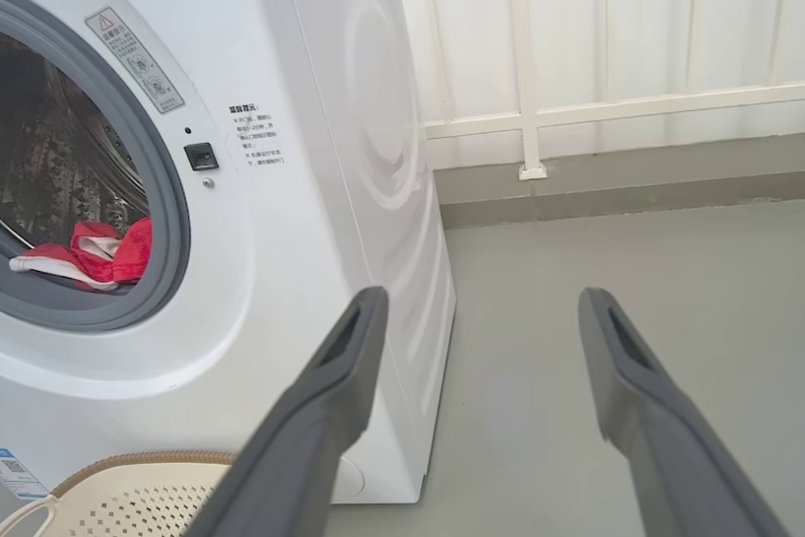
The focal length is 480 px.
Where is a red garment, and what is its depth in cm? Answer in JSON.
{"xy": [101, 261], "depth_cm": 53.4}
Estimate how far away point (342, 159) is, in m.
0.422
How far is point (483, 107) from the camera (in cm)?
118.4
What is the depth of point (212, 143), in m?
0.382
